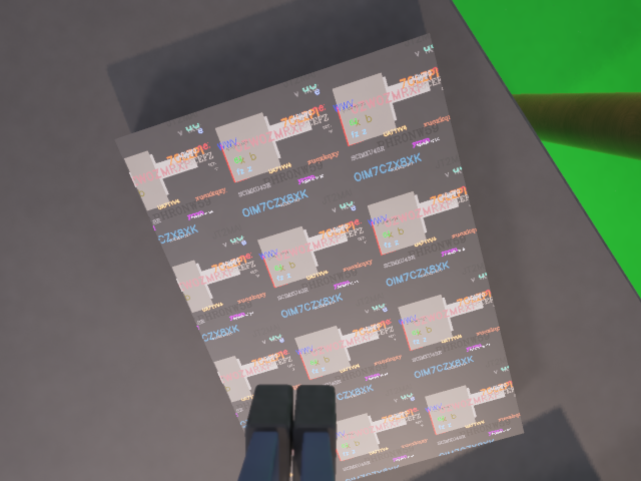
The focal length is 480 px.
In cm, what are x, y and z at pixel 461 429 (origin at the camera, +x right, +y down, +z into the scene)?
(8.7, 11.6, 29.2)

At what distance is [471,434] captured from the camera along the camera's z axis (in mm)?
293

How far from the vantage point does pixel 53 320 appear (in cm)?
29.7

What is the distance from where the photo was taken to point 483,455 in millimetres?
327

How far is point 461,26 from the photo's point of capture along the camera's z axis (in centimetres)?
24.9

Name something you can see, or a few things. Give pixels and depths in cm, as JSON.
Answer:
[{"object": "book", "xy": [337, 255], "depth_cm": 25.9}]

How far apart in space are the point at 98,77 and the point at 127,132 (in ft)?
0.102

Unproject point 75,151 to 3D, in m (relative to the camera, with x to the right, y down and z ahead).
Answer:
(-0.136, -0.049, 0.267)

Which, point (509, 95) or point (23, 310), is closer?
point (509, 95)

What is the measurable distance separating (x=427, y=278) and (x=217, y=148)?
0.132m

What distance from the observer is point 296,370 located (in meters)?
0.280

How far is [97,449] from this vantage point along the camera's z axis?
12.79 inches

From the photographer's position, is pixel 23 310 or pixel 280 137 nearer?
pixel 280 137

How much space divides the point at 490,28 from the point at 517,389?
3.247 ft

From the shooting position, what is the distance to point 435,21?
248 millimetres

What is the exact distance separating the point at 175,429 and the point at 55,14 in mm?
256

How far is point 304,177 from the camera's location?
0.810ft

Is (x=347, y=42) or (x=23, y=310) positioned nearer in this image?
(x=347, y=42)
